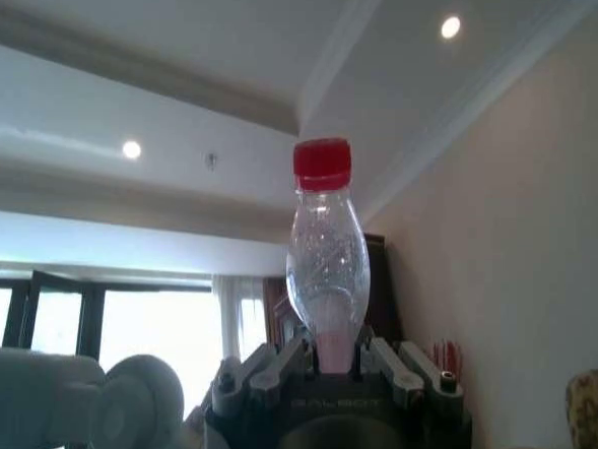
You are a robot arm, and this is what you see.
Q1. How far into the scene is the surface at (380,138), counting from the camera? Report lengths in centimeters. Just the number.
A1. 272.7

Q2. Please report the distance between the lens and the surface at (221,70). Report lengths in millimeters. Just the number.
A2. 2179

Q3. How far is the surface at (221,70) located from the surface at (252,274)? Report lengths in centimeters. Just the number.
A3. 217.7

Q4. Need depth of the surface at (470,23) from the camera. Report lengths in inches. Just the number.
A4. 79.0

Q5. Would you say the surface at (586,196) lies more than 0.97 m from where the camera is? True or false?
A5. true

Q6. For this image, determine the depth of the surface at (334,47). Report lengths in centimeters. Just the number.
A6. 212.4

